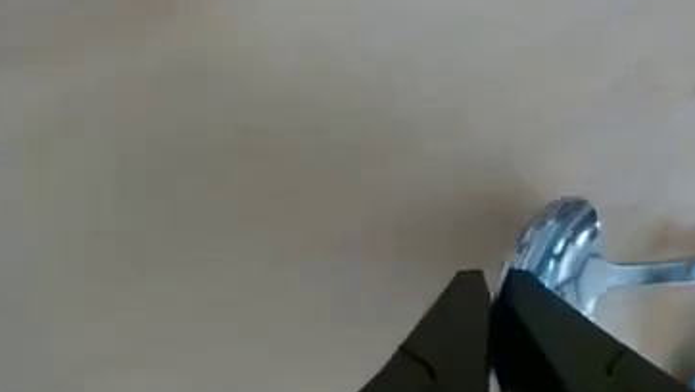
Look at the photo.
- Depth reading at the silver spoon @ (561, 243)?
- Its depth is about 13.3cm.
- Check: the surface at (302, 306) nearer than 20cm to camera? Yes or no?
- Yes
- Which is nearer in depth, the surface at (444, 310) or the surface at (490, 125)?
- The surface at (444, 310) is the nearer one.
